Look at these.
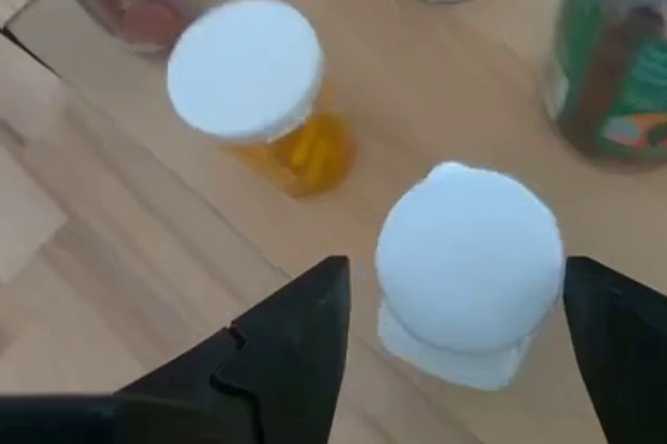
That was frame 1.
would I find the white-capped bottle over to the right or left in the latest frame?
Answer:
right
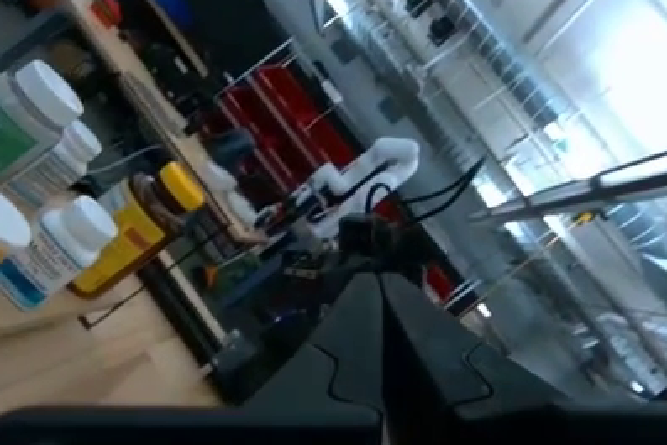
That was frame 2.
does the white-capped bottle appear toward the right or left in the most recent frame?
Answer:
left
